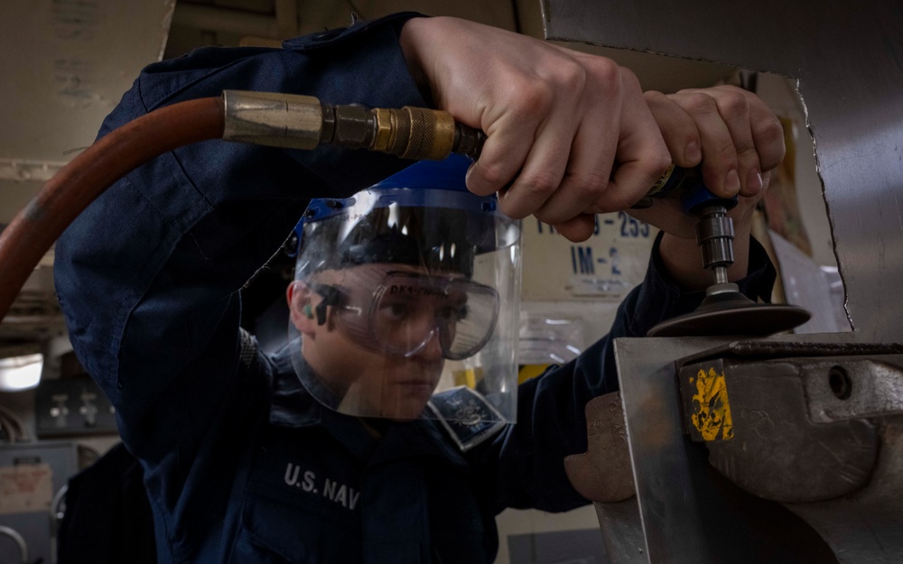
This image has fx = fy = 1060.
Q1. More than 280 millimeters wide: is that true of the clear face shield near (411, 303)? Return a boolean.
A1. False

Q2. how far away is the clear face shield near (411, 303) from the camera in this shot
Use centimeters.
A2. 90.2 centimeters.

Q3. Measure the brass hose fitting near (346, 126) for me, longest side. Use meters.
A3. 0.110 meters.

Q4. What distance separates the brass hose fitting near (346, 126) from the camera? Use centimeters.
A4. 45.3 centimeters.

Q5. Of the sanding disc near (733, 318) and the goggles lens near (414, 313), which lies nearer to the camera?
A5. The sanding disc.

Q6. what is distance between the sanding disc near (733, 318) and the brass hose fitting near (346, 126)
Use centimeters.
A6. 19.4 centimeters.

